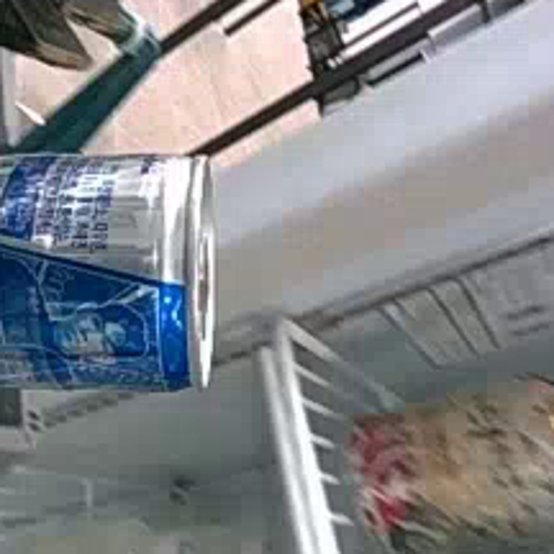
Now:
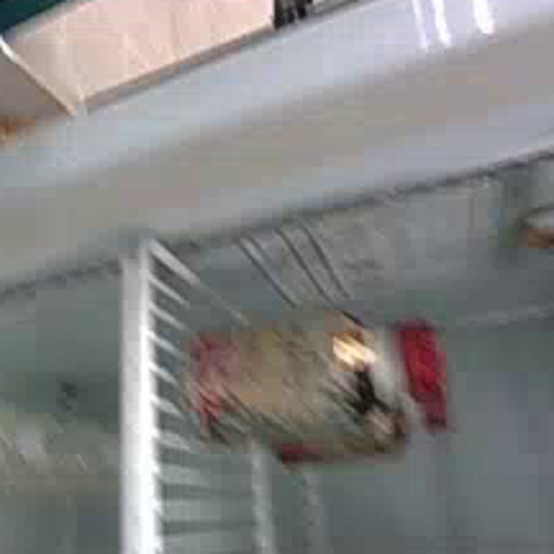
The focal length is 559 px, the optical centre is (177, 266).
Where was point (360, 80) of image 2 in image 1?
[538, 100]
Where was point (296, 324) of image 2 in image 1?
[484, 401]
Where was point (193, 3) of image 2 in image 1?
[233, 66]
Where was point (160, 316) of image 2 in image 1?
[313, 410]
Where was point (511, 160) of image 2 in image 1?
out of view
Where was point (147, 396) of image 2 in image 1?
[322, 514]
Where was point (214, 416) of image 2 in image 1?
[398, 526]
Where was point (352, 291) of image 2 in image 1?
[507, 341]
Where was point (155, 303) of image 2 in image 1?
[306, 397]
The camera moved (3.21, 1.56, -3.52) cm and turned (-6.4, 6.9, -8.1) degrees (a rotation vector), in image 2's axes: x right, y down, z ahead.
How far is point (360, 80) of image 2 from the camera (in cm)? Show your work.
Same point in image 1: (538, 100)
Lens distortion: small
Corrected for the turn = (538, 100) rotated by (6.4, -6.9, 8.1) degrees = (482, 91)
Parallax in x = 482 - 360 = 122 px
Pixels from centre = 482 - 177 = 305 px
Depth = (focal length * move right - pixels from centre * move ahead) / parallax = (559 * 3.21 - 305 * (-3.52)) / 122 = (1794.39 - (-1073.6)) / 122 = 2867.99 / 122 = 23.5 cm
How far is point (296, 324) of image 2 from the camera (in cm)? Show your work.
Same point in image 1: (484, 401)
Lens distortion: small
Corrected for the turn = (484, 401) rotated by (6.4, -6.9, 8.1) degrees = (380, 365)
Parallax in x = 380 - 296 = 84 px
Pixels from centre = 380 - 177 = 203 px
Depth = (focal length * move right - pixels from centre * move ahead) / parallax = (559 * 3.21 - 203 * (-3.52)) / 84 = (1794.39 - (-714.56)) / 84 = 2508.95 / 84 = 29.9 cm
